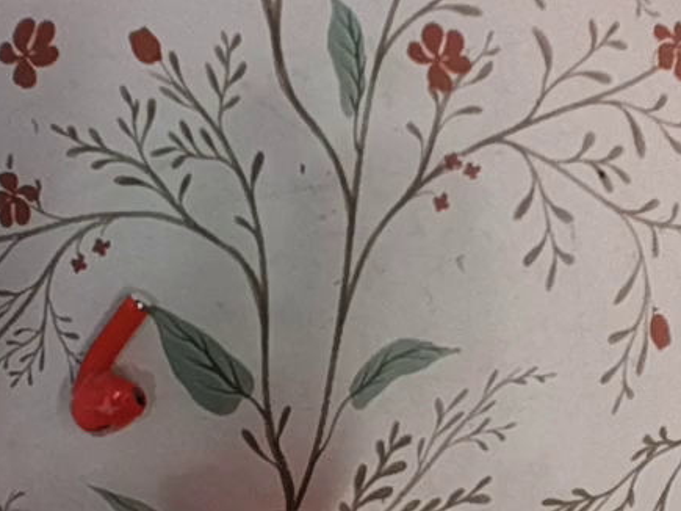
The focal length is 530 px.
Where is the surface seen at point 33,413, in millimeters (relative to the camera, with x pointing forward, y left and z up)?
(109, 73, -37)

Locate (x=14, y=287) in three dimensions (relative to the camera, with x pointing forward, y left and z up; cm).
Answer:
(10.7, 7.5, -0.7)

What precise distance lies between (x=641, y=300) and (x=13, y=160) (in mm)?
159

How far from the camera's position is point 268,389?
11.6 cm

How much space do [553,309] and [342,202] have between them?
57 mm

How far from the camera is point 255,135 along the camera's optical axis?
4.43 inches

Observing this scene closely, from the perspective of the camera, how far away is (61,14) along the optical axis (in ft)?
0.345

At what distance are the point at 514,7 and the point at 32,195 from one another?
0.123m

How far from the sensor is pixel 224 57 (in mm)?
111

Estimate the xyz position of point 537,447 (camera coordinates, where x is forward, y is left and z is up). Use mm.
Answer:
(125, -52, -48)

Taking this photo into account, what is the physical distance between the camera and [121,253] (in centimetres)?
11.0

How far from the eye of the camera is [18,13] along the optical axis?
104mm

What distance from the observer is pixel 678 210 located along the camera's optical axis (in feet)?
0.415

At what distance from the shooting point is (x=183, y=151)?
0.363ft

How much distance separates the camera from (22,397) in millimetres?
109

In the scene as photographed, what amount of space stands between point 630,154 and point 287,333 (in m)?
0.097

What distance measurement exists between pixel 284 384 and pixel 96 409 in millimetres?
42

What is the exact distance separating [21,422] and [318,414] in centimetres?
7.3
